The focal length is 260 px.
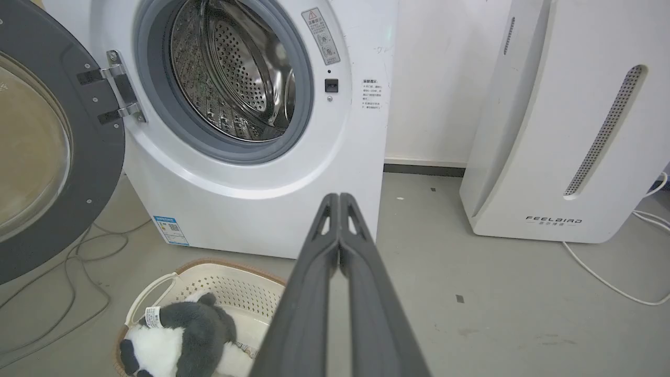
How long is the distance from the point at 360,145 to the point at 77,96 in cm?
49.4

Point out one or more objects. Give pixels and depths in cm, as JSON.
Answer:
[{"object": "door", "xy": [100, 135], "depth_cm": 46.5}]

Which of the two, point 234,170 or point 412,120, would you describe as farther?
point 412,120

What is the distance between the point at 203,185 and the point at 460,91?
32.61 inches

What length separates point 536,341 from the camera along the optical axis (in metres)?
0.529

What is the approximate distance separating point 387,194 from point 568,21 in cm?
66.1

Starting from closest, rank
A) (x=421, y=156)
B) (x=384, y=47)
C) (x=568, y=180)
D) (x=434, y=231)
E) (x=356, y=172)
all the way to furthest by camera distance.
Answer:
(x=384, y=47), (x=356, y=172), (x=568, y=180), (x=434, y=231), (x=421, y=156)

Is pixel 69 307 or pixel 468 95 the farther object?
pixel 468 95

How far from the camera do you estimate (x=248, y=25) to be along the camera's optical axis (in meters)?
0.732

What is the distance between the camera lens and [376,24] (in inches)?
13.94

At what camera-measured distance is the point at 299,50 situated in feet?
1.327

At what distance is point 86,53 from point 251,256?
0.561m

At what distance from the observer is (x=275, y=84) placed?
81.9 cm

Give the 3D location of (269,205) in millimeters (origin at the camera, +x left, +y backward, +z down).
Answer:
(147, -591, 45)

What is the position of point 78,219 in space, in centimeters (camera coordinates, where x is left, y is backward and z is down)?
(47.6, -46.4, 6.4)

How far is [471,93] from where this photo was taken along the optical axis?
84.6 centimetres

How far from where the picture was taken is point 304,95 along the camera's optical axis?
0.444m

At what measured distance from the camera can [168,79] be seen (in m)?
0.530
